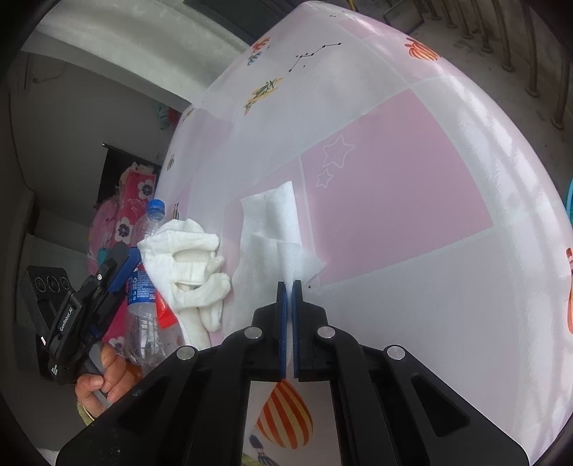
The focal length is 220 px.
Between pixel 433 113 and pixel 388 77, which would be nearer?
pixel 433 113

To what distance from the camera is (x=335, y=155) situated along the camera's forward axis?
147 millimetres

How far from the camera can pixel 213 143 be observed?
0.311 m

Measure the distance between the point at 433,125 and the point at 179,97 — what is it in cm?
89.0

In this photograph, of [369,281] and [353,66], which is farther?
[353,66]

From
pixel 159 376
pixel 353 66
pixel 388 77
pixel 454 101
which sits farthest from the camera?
pixel 353 66

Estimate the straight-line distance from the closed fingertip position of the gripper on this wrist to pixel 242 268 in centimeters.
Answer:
6.2

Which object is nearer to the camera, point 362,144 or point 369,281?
point 369,281

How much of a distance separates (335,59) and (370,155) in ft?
0.483

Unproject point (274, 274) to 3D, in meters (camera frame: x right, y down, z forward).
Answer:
(-0.011, 0.023, 0.140)

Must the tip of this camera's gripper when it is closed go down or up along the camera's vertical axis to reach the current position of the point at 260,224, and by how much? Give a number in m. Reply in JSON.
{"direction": "up", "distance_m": 0.046}

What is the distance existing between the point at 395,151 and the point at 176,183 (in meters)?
0.407

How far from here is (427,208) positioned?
0.325 ft

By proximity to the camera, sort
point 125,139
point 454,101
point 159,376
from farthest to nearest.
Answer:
1. point 125,139
2. point 454,101
3. point 159,376

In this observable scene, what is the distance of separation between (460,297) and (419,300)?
0.070 feet

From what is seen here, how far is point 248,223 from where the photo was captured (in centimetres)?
17.9

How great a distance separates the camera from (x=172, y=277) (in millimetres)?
178

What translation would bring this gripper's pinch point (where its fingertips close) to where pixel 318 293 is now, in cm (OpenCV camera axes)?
(1.5, -0.3, 0.1)

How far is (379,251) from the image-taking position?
112 millimetres

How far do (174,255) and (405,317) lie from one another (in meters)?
0.195

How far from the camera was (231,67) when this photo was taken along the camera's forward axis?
1.467ft

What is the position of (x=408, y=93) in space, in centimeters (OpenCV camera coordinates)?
(8.3, -10.3, 11.6)

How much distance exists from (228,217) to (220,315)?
97mm

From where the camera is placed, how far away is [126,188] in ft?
5.707

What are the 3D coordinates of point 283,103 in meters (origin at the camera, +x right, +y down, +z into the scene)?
(-0.009, -0.149, 0.212)

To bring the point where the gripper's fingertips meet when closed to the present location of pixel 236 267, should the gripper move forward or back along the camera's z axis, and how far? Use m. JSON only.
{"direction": "forward", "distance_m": 0.054}

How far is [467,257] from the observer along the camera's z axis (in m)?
0.080
